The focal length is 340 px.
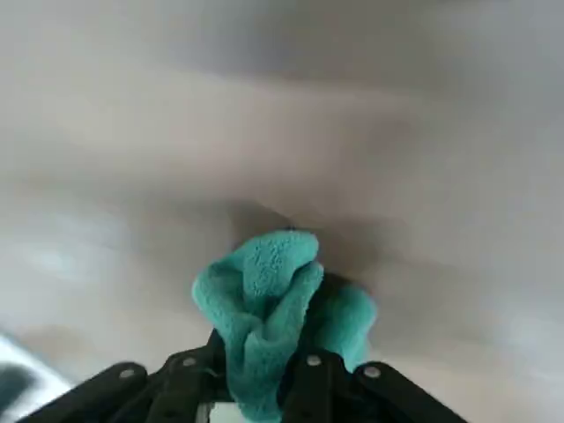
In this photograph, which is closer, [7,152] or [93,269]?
[7,152]

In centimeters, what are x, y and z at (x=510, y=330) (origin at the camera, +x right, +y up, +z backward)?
(13.0, -6.6, -19.5)

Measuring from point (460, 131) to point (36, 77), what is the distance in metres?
0.18

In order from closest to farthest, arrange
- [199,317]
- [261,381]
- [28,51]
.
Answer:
[261,381] → [28,51] → [199,317]

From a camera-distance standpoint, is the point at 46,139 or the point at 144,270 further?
the point at 144,270

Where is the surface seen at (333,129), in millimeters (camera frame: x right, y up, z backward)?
(20, 36, -142)

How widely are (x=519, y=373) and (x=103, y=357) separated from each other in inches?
12.53

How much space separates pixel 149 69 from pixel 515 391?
291 millimetres

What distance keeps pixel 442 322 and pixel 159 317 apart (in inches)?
7.42

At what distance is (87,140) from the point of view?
0.17m

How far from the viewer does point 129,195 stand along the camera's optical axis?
0.595 feet

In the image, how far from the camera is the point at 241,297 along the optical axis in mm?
136

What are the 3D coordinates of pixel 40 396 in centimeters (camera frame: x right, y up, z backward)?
(-24.6, -18.2, -34.1)

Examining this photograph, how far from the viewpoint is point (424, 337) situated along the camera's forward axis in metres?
0.21

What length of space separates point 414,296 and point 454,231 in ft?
0.16

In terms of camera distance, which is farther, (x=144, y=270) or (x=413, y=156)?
(x=144, y=270)

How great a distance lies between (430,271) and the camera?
0.18m

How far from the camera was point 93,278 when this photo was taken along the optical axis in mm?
230

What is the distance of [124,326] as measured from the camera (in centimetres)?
25.9

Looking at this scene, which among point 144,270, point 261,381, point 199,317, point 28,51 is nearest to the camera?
point 261,381

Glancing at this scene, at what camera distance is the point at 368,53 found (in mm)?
124

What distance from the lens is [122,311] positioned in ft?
0.81

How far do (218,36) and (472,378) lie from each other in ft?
0.83
